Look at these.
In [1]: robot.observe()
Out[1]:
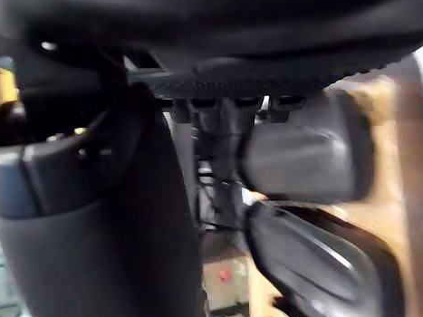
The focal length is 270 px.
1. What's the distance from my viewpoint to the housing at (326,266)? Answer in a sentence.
Relative to the camera, the housing at (326,266) sits at a depth of 12.0 in.
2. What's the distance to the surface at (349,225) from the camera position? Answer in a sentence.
The camera is separated from the surface at (349,225) by 12.0 in.
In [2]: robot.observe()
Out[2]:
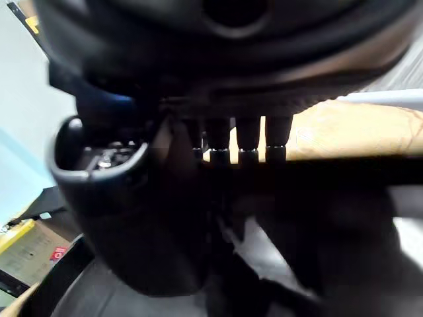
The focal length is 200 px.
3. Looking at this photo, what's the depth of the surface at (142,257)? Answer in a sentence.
The distance between the lens and the surface at (142,257) is 2.4 in.
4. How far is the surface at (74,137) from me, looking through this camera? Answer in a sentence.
The surface at (74,137) lies at roughly 2.2 in from the camera.
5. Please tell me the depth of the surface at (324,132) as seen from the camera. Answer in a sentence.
The surface at (324,132) appears at a camera distance of 5.7 in.
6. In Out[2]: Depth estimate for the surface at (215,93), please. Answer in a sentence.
Measured from the camera, the surface at (215,93) is 2.2 in away.
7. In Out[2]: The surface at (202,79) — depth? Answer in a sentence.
The surface at (202,79) is at a depth of 2.1 in.
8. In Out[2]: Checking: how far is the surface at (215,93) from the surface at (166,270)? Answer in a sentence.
Taking depth into account, the surface at (215,93) and the surface at (166,270) are 2.3 in apart.
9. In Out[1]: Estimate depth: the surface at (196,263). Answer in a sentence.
The camera sees the surface at (196,263) at a depth of 3.1 in.
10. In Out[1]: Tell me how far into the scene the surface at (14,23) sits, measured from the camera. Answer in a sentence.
From where the picture was taken, the surface at (14,23) is about 1.8 in away.
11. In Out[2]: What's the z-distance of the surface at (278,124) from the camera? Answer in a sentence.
The surface at (278,124) appears at a camera distance of 4.0 in.
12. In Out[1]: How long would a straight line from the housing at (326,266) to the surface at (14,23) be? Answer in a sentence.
The estimated distance from the surface at (14,23) to the housing at (326,266) is 13.2 in.
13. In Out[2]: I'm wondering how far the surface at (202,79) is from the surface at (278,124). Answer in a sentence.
The actual distance between the surface at (278,124) and the surface at (202,79) is close to 2.4 in.
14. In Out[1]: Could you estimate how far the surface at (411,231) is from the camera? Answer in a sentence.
The range from the camera to the surface at (411,231) is 10.4 in.
